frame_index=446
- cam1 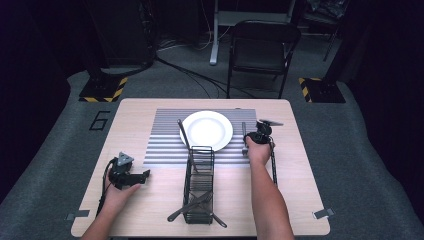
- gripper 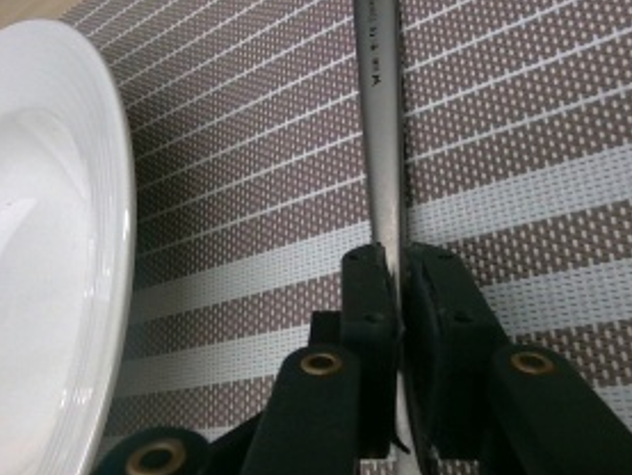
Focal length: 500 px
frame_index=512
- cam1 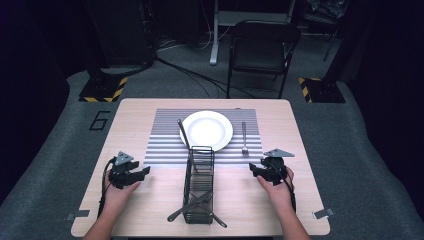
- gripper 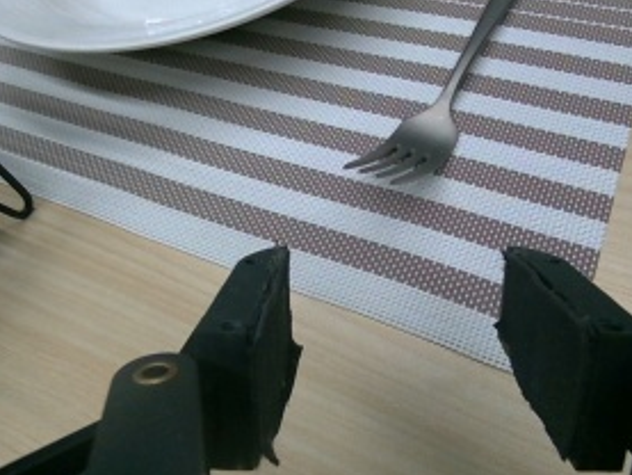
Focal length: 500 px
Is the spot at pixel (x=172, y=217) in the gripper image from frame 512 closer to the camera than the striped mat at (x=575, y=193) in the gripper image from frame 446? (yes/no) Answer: No
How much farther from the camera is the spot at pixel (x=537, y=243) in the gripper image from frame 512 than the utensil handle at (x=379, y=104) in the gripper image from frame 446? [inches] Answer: 1.2 inches
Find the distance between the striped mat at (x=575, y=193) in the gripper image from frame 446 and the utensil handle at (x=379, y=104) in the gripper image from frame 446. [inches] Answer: About 2.1 inches
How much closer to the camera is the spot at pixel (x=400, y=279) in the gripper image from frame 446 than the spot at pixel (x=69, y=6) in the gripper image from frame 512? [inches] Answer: 6.1 inches
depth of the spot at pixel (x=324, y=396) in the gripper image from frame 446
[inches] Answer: About 2.4 inches
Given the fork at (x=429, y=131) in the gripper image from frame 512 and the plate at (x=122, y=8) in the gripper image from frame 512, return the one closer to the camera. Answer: The fork
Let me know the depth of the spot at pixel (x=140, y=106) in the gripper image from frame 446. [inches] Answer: About 7.7 inches
